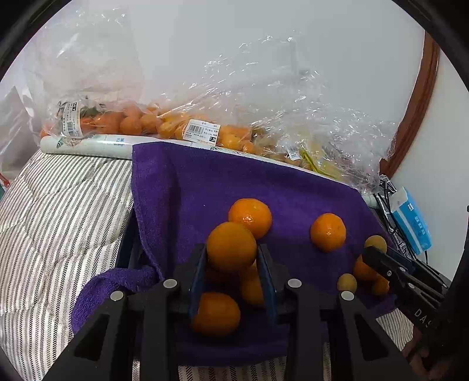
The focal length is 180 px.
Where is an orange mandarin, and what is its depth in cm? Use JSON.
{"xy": [232, 246], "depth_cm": 10.7}
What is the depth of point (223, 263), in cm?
10.6
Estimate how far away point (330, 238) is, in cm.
16.9
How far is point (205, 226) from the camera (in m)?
0.172
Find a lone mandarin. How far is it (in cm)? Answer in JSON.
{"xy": [328, 231], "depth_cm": 17.0}
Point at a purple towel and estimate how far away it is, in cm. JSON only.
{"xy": [182, 187], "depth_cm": 19.5}
